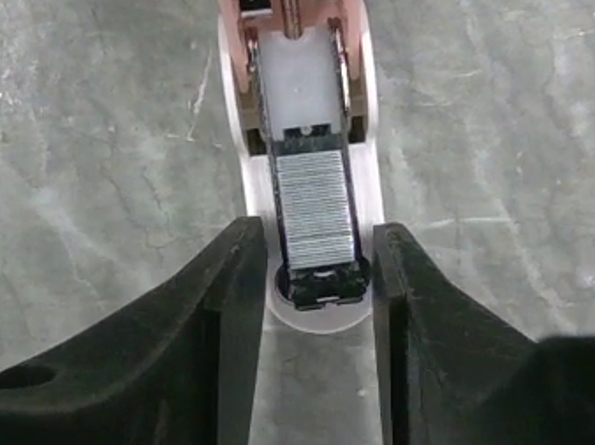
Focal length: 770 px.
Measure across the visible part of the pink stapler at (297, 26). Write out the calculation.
True size ~ 2.5 cm
Opposite edges: (219, 31), (365, 22)
Size in pixels = sqrt((365 - 219)**2 + (31 - 22)**2) = 146 px
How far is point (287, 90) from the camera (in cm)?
14.0
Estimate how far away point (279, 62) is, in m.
0.139
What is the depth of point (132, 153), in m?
0.159
